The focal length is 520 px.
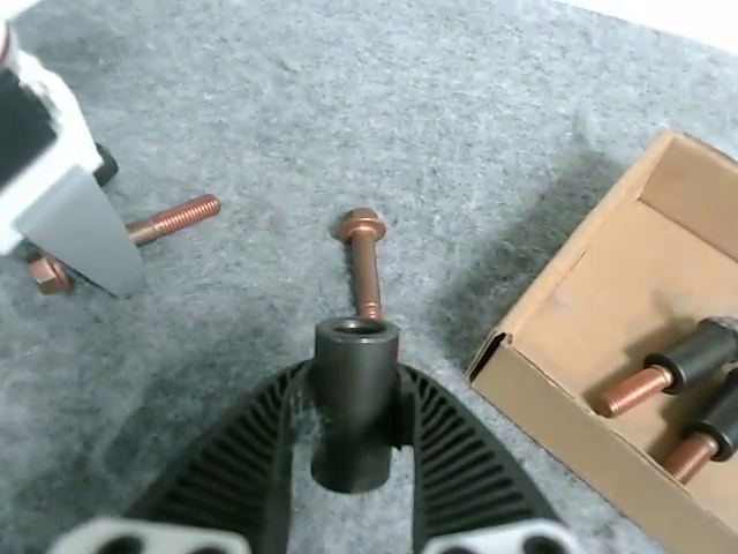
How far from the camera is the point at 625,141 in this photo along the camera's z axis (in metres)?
0.30

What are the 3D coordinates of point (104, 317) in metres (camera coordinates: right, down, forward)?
(-0.100, 0.015, 0.188)

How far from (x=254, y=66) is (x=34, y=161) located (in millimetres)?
175

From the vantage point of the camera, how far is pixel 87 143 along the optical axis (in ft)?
0.47

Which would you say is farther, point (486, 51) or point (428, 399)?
point (486, 51)

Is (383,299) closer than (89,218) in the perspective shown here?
No

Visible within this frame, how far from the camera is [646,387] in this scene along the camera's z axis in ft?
0.63

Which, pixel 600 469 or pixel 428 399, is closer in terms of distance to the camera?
pixel 428 399

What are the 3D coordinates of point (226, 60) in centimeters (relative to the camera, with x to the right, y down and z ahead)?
(-8.5, -11.7, 28.2)

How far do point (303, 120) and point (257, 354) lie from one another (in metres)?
0.13

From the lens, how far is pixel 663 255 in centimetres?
24.6

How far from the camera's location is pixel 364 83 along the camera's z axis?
0.951 feet

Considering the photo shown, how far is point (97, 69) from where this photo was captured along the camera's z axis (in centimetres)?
26.3

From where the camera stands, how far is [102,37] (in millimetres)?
277

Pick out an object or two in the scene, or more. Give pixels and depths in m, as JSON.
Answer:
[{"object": "box wall", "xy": [542, 398], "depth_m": 0.165}]

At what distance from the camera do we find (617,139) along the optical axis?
0.30 metres

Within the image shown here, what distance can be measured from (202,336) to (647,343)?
177mm

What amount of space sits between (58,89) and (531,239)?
0.19m
